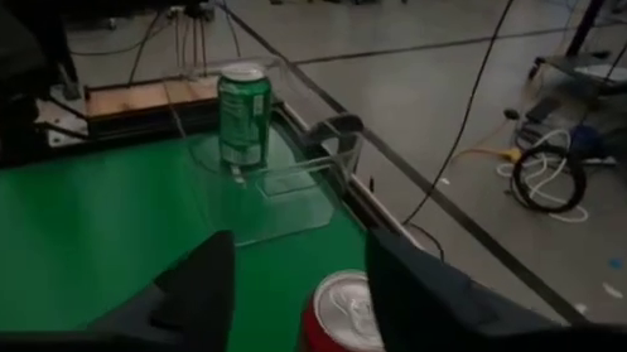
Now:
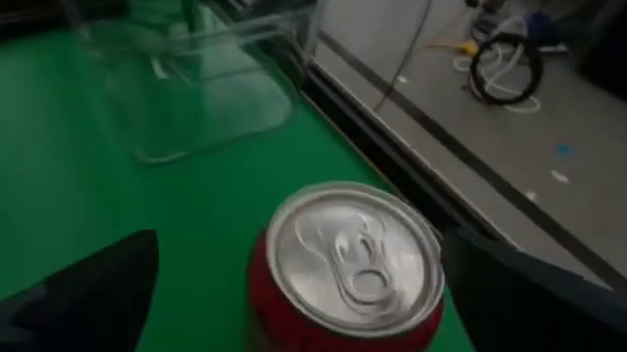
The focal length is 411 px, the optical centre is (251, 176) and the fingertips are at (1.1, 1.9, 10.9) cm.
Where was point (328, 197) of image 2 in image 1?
[349, 279]
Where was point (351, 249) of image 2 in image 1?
[359, 308]
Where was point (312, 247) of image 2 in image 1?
[338, 305]
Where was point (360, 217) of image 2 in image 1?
[366, 292]
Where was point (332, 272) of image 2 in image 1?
[348, 318]
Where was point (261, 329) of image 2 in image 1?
out of view
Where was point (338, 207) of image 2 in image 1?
[354, 285]
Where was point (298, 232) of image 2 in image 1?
[331, 296]
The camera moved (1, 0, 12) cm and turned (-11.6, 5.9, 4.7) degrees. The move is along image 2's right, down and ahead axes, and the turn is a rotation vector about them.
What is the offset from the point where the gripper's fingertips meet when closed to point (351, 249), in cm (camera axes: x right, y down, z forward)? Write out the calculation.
Same point in image 1: (359, 308)
Lens distortion: small
Corrected for the turn = (359, 308) rotated by (11.6, -5.9, -4.7) degrees = (318, 212)
Shift in y = 212 - 249 = -37 px
Pixels from centre = 212 - 176 = 36 px
Depth = (focal length · move down - pixels from centre · move ahead) / shift = (411 · 0 - 36 · 12) / (-37) = (0 - 432) / (-37) = -432 / (-37) = 11.7 cm
Right of the camera = (x - centre x) · depth / focal length = (351 - 251) · 11.7 / 411 = 2.8 cm
Down from the camera = (y - centre y) · depth / focal length = (249 - 176) · 11.7 / 411 = 2.1 cm
From the fingertips = (right, down, depth) - fingertips = (2.8, 2.1, 11.7) - (1.1, 1.9, 10.9) = (1.7, 0.2, 0.8) cm
Between the fingers? maybe
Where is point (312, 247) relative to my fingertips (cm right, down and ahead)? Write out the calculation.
Same point in image 1: (338, 305)
Lens distortion: small
Corrected for the turn = (338, 305) rotated by (11.6, -5.9, -4.7) degrees = (298, 211)
Shift in y = 211 - 247 = -36 px
Pixels from centre = 211 - 176 = 35 px
Depth = (focal length · move down - pixels from centre · move ahead) / shift = (411 · 0 - 35 · 12) / (-36) = (0 - 420) / (-36) = -420 / (-36) = 11.7 cm
Right of the camera = (x - centre x) · depth / focal length = (312 - 251) · 11.7 / 411 = 1.7 cm
Down from the camera = (y - centre y) · depth / focal length = (247 - 176) · 11.7 / 411 = 2.0 cm
From the fingertips = (right, down, depth) - fingertips = (1.7, 2.0, 11.7) - (1.1, 1.9, 10.9) = (0.6, 0.1, 0.8) cm
Between the fingers? maybe
